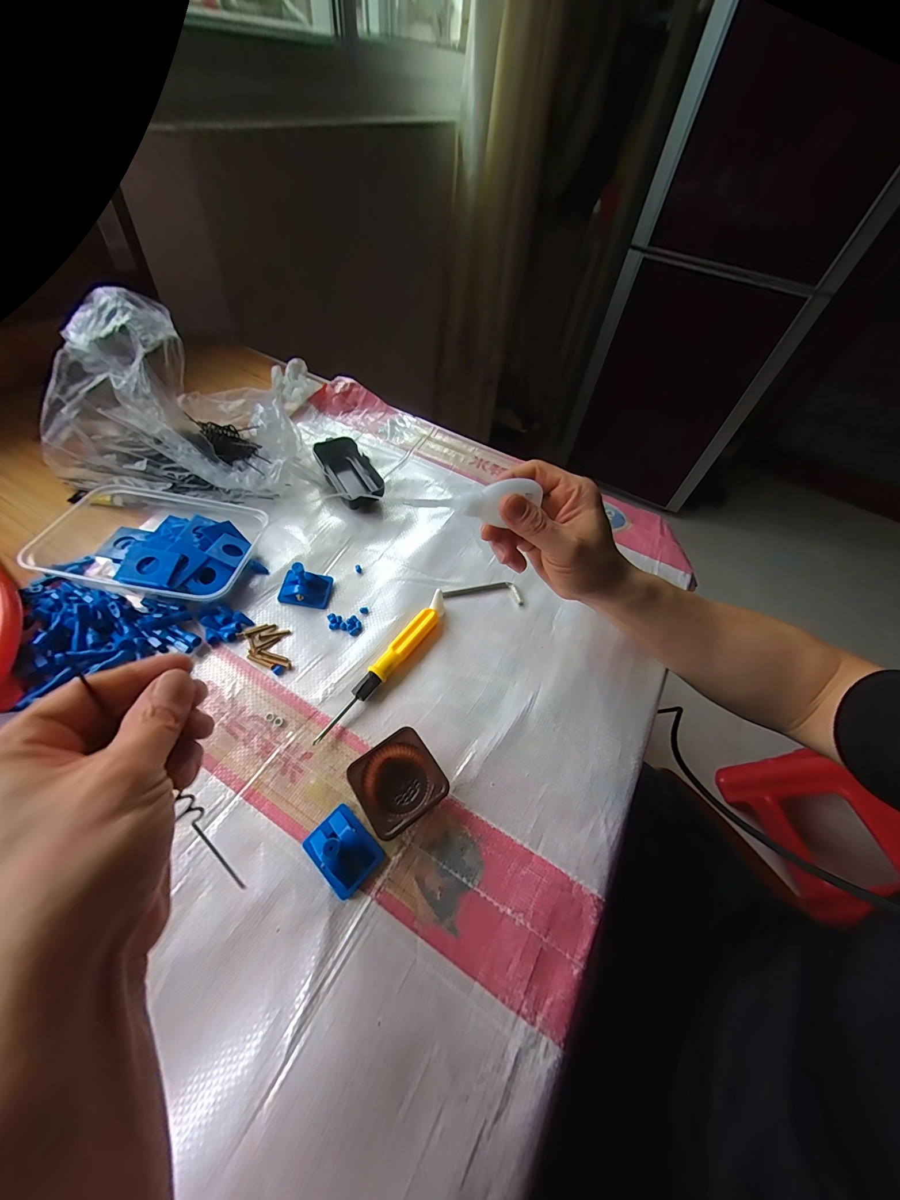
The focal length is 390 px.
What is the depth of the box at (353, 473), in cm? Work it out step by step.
Edges: (327, 439), (372, 502)
Actual span ≈ 9.0 cm
Span in the image = √((372 − 327)² + (502 − 439)²) = 77 px
Depth = focal length × actual span ÷ span in the image = 390 × 9.0 ÷ 77 = 45.6 cm
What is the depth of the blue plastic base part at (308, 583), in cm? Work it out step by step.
Edges: (283, 579), (331, 597)
Actual span ≈ 4.8 cm
Span in the image = √((331 − 283)² + (597 − 579)²) = 51 px
Depth = focal length × actual span ÷ span in the image = 390 × 4.8 ÷ 51 = 36.7 cm
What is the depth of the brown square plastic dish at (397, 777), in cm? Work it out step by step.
Edges: (362, 811), (435, 759)
Actual span ≈ 6.2 cm
Span in the image = √((435 − 362)² + (811 − 759)²) = 90 px
Depth = focal length × actual span ÷ span in the image = 390 × 6.2 ÷ 90 = 26.9 cm
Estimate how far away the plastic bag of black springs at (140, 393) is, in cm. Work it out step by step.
Edges: (39, 434), (298, 434)
Actual span ≈ 27.0 cm
Span in the image = 298 − 39 = 259 px
Depth = focal length × actual span ÷ span in the image = 390 × 27.0 ÷ 259 = 40.7 cm
